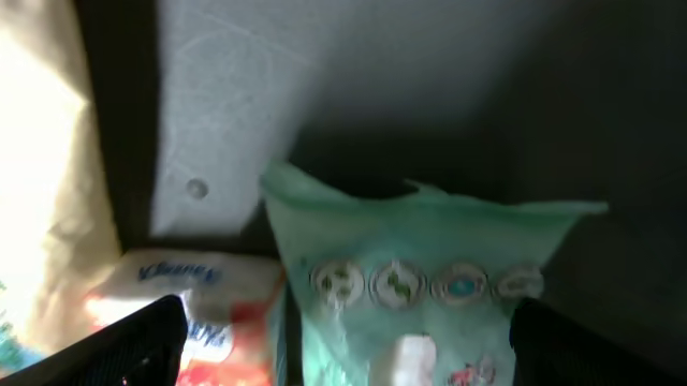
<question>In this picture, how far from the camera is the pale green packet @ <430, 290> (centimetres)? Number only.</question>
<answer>8.8</answer>
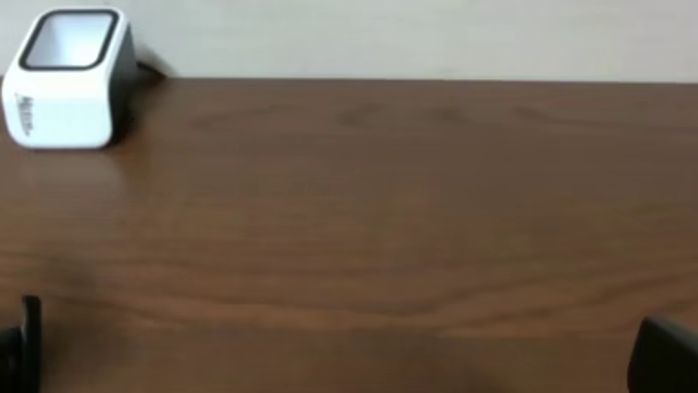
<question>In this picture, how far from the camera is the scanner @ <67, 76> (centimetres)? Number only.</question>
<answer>44.8</answer>
